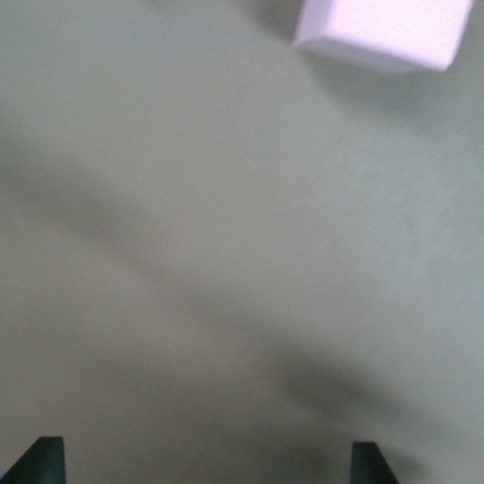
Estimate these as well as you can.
Does the pink block lie on the left-hand or right-hand side of the gripper? -> The pink block? right.
Report the pink block's offset above or below the gripper's aim line in the tool frame. -> 168 mm up in the wrist view.
Determine if the end effector, advanced 40 mm along its pointing direction, would still be short of the pink block. -> Yes.
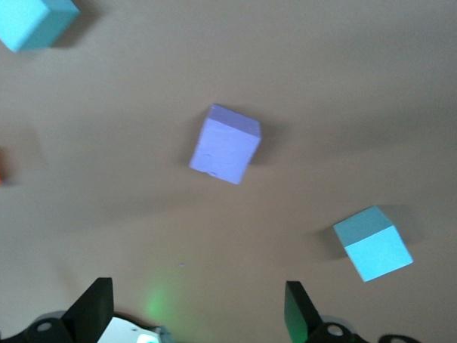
Does the stray blue block near (x=26, y=24) lie on the left-hand or right-hand side of the gripper? -> The stray blue block near (x=26, y=24)? left.
Report the stray blue block near (x=26, y=24)'s offset above or below the gripper's aim line in the tool frame. -> 198 mm up in the wrist view.
Determine if the end effector, advanced 200 mm along its pointing direction, would still be short of the stray blue block near (x=26, y=24). -> No.
